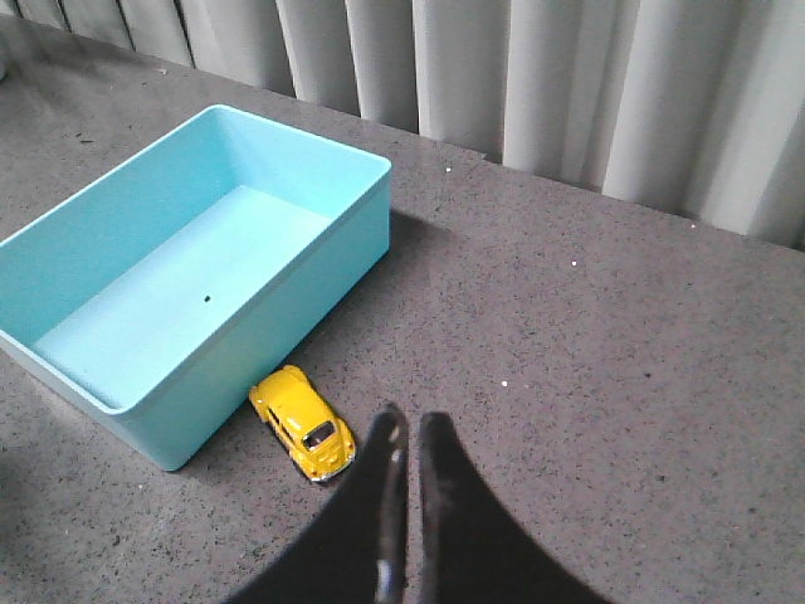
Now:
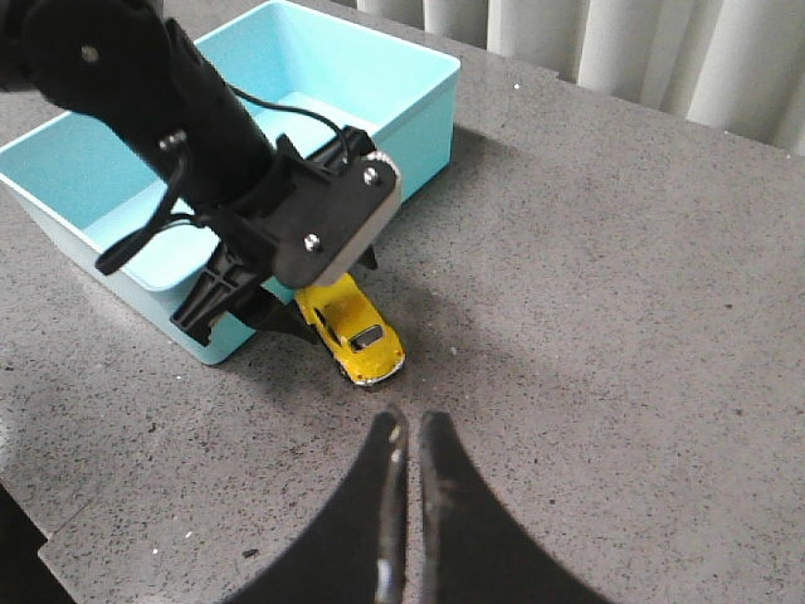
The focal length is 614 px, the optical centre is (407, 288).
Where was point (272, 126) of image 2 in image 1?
[221, 220]
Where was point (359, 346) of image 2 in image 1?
[312, 443]
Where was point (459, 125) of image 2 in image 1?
[397, 210]
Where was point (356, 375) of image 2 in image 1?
[311, 472]
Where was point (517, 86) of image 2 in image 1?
[449, 169]
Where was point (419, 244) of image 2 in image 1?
[366, 332]
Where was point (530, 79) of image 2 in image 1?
[460, 162]
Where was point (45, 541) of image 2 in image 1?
out of view
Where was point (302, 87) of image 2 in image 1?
[248, 180]
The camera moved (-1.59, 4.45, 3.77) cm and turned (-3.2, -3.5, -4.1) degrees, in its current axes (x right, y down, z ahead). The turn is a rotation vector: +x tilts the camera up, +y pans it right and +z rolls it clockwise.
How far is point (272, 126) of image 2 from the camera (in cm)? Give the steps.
Same point in image 1: (221, 220)
Lens distortion: small
Corrected for the turn = (221, 220) rotated by (3.2, 3.5, 4.1) degrees = (266, 175)
Disparity in y = 175 − 126 = 49 px
Pixels from centre = 175 − 288 = -113 px
Depth = (focal length × move down − pixels from centre × move ahead) ÷ disparity = (614 × 4.45 − (-113) × 3.77) ÷ 49 = (2732.3 − (-426.01)) ÷ 49 = 3158.31 ÷ 49 = 64.5 cm
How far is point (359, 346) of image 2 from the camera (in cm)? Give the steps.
Same point in image 1: (312, 443)
Lens distortion: small
Corrected for the turn = (312, 443) rotated by (3.2, 3.5, 4.1) degrees = (342, 400)
Disparity in y = 400 − 346 = 54 px
Pixels from centre = 400 − 288 = 112 px
Depth = (focal length × move down − pixels from centre × move ahead) ÷ disparity = (614 × 4.45 − 112 × 3.77) ÷ 54 = (2732.3 − 422.24) ÷ 54 = 2310.06 ÷ 54 = 42.8 cm
